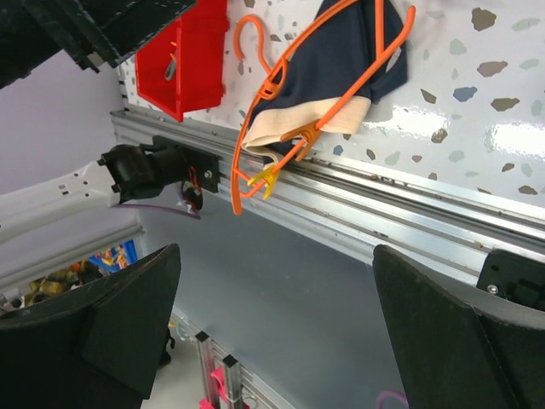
Operator: Is point (x=192, y=167) or is point (x=441, y=338) the farther one from the camera?
Robot: point (x=192, y=167)
Operator: How much distance lies between point (x=192, y=167) and point (x=202, y=335), point to point? (Unit: cm) Digits only.
Robot: 46.6
Operator: Tell me if point (x=496, y=374) is nearer to the camera than 10 centimeters.
Robot: Yes.
Operator: closer to camera: point (x=138, y=278) or point (x=286, y=63)?
Robot: point (x=138, y=278)
Operator: Which of point (x=202, y=335) and point (x=501, y=119) is at the front, depth-wise?
Robot: point (x=501, y=119)
Operator: Could you tell me how far apart point (x=286, y=63) and point (x=441, y=338) really are? (Unit: cm) Digits only.
Robot: 35.9
